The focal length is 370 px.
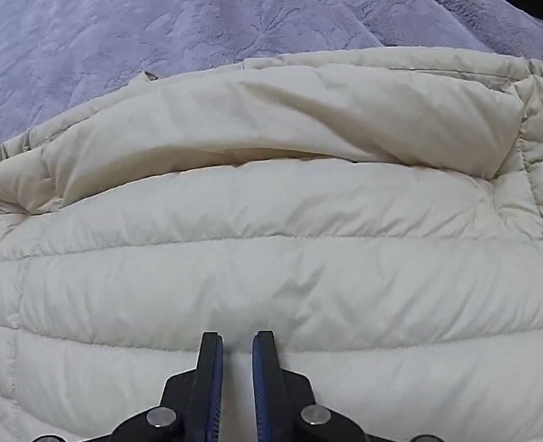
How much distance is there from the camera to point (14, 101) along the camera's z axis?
324 mm

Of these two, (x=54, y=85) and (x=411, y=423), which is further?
(x=54, y=85)

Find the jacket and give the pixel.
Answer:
(304, 261)

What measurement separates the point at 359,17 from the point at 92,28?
276 mm

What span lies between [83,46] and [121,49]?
67 mm

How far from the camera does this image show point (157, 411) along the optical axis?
2.94 inches

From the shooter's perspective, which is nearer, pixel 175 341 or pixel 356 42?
pixel 175 341

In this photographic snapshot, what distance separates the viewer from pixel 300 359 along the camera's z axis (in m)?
0.122

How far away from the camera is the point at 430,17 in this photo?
0.240 m

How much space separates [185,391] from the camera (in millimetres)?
90

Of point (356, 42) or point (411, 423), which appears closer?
point (411, 423)

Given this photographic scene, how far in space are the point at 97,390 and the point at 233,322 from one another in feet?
0.221

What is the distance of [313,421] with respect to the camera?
7.5 centimetres

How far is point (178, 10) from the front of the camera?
0.300 meters

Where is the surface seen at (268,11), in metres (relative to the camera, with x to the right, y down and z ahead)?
(0.001, -0.171, 0.269)

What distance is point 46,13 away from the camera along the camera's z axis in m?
0.375

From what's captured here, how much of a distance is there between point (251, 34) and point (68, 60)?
0.207 metres

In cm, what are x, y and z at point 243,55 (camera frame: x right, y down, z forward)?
(-1.8, -12.2, 25.5)
